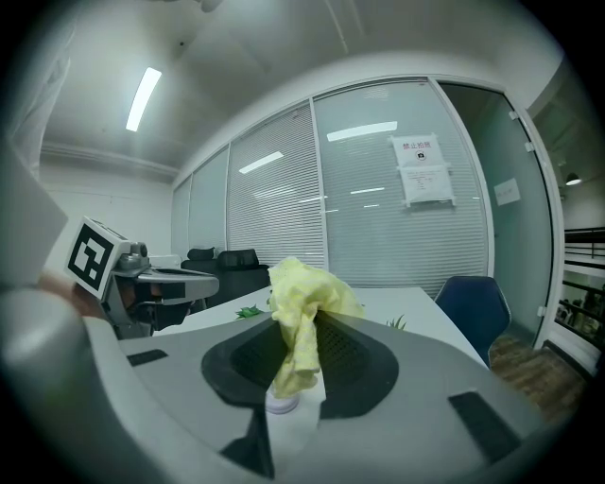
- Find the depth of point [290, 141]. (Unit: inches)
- 43.9 in
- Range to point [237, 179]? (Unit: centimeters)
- 142.1 cm
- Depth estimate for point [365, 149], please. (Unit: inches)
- 32.9 in
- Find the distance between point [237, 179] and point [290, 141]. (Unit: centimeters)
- 71.0 cm
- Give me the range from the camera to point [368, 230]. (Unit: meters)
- 0.847 m
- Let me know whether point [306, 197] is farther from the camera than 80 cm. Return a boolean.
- true
